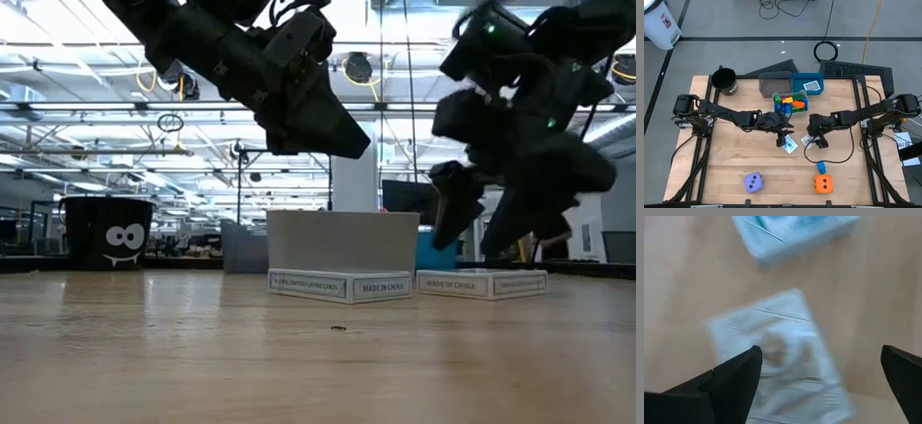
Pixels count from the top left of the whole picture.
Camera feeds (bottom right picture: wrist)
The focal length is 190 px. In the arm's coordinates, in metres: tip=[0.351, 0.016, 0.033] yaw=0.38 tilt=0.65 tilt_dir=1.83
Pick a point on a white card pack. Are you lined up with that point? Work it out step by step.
White card pack: pixel (784, 355)
Spot straight below the gripper: (815, 357)
Offset right in the picture ≈ -0.021 m
Offset up in the picture ≈ 0.001 m
Picture right, in the arm's axes = (cos(yaw), sin(yaw)) = (cos(0.38), sin(0.38)) = (0.929, 0.371)
Picture up, in the arm's axes = (-sin(yaw), cos(yaw)) = (-0.371, 0.929)
Move = offset right × picture right + offset up × picture up = -0.021 × (0.929, 0.371) + 0.001 × (-0.371, 0.929) = (-0.020, -0.007) m
Target = tip + move = (0.351, 0.016) + (-0.020, -0.007) = (0.331, 0.009) m
Distance to move = √((-0.020)² + (-0.007)²) = 0.021 m
Lined up (within 0.02 m)? 0.021 ≥ 0.02, so no
